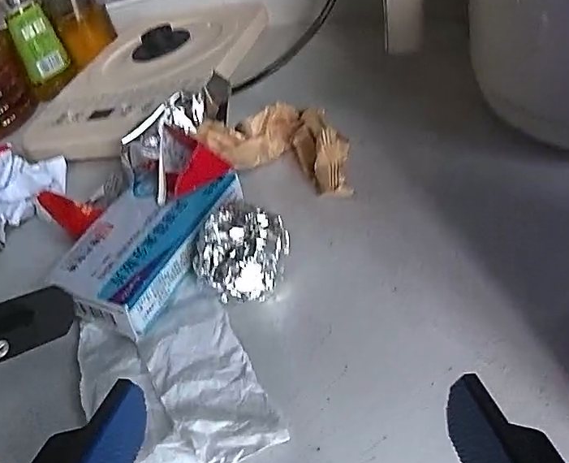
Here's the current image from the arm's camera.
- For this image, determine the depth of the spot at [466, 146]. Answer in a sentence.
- Relative to the camera, the spot at [466, 146] sits at a depth of 28.1 cm.
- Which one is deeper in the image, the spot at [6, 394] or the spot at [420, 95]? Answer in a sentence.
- For the spot at [420, 95] versus the spot at [6, 394], the deeper object is the spot at [420, 95].
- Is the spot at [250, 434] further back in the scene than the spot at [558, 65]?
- No
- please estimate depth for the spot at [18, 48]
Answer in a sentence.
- Looking through the camera, the spot at [18, 48] is about 43.8 cm away.
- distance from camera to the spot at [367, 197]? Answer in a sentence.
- Seen from the camera, the spot at [367, 197] lies at a depth of 26.9 cm.
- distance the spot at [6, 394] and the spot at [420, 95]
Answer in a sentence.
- The real-world distance between the spot at [6, 394] and the spot at [420, 95] is approximately 31.8 cm.
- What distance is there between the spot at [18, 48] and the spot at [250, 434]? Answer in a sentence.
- The distance separating the spot at [18, 48] and the spot at [250, 434] is roughly 45.5 cm.
